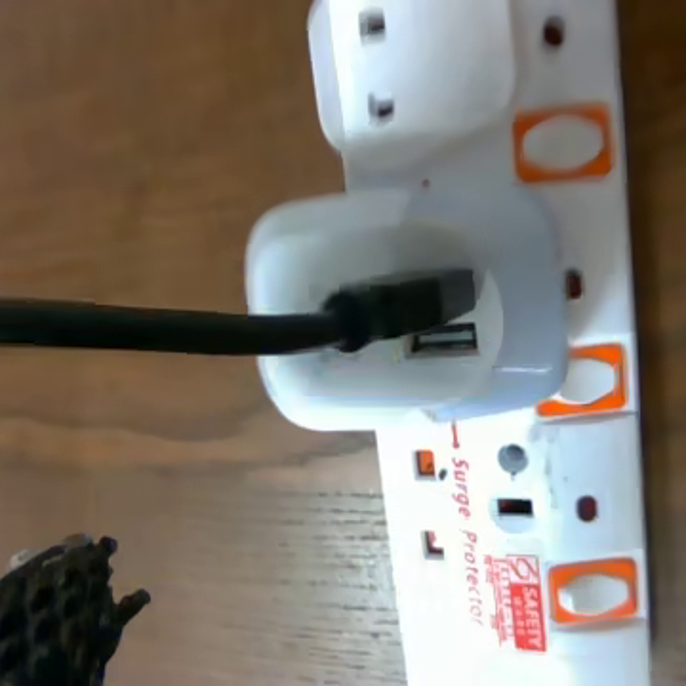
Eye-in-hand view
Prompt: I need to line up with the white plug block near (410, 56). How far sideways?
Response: Right: 0.3cm

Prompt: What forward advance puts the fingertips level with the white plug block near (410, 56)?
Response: Approximately 8.2cm

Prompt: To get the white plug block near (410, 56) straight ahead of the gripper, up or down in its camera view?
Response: Up

